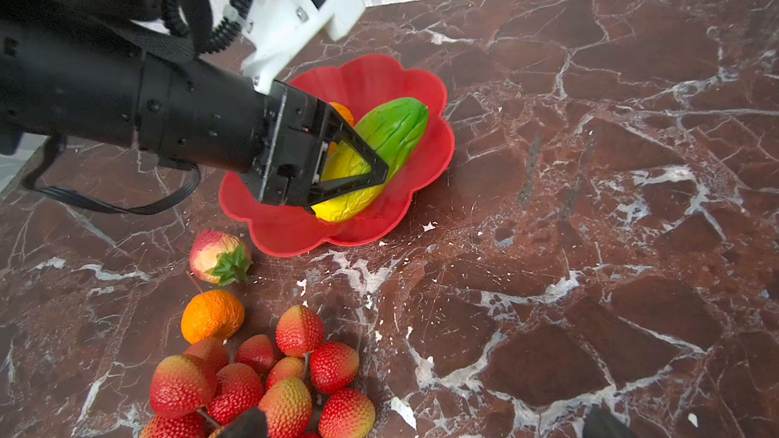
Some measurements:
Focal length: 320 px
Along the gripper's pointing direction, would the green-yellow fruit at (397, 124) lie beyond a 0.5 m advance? no
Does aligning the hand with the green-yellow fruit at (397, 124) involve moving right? no
